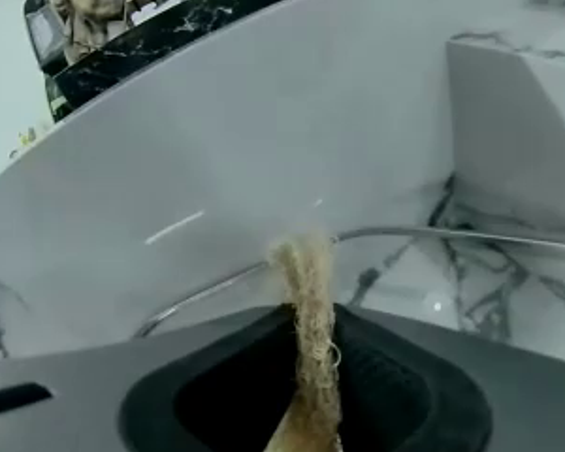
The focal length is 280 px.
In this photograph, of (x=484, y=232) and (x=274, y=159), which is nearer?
(x=274, y=159)

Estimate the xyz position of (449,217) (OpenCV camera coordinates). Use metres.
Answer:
(0.118, -0.002, 0.185)

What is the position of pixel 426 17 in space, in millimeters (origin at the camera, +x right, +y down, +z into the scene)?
(63, -89, 93)

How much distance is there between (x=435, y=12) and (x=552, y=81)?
0.06 meters

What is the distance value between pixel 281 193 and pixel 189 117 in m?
0.05

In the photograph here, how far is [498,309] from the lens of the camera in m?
0.14

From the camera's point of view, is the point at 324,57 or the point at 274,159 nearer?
the point at 324,57

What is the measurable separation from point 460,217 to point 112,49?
55.7 cm

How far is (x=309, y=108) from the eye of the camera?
0.11 m

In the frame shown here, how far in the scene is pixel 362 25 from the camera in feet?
0.29

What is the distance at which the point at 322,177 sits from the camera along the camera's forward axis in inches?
5.16

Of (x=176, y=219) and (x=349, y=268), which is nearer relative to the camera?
(x=176, y=219)

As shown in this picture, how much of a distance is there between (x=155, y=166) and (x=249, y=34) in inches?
2.35

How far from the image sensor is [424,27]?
0.10m

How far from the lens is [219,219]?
5.01 inches

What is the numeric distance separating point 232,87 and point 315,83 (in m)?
0.03

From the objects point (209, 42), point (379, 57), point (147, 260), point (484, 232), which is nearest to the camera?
point (209, 42)

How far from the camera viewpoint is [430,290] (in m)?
0.17

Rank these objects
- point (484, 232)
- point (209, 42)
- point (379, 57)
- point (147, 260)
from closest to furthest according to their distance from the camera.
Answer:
point (209, 42) < point (379, 57) < point (147, 260) < point (484, 232)

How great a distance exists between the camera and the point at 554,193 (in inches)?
3.77

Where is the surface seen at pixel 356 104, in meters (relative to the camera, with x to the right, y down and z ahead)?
(0.032, -0.052, 0.112)

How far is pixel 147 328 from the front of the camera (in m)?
0.16

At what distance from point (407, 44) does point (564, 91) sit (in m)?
0.07
